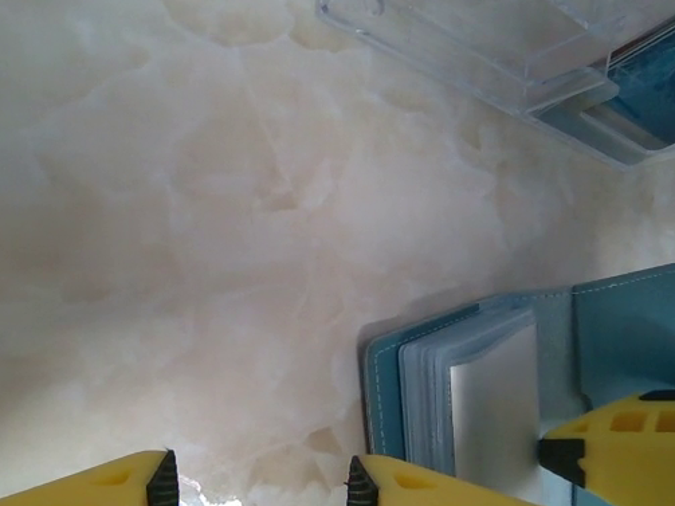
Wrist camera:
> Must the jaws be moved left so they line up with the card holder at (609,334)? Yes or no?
No.
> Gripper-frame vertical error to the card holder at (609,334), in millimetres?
Down by 39 mm.
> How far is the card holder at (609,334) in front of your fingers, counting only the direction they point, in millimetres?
~115 mm.
